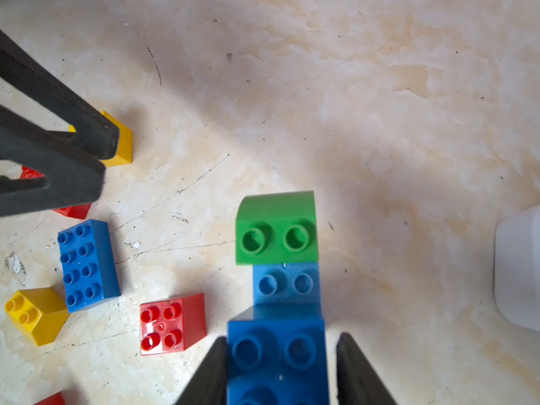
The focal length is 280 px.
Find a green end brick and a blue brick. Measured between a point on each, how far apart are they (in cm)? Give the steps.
Green end brick: pixel (275, 219), depth ≈ 10.4 cm
Blue brick: pixel (84, 241), depth ≈ 22.9 cm
Gap across the image ≈ 16.2 cm
Depth gap = 22.9 − 10.4 = 12.5 cm
Straight-line distance = √(gap across the image² + depth gap²) = √(16.2² + 12.5²) = 20.5 cm
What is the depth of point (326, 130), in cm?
24.2
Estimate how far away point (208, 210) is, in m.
0.240
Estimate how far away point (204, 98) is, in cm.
26.4
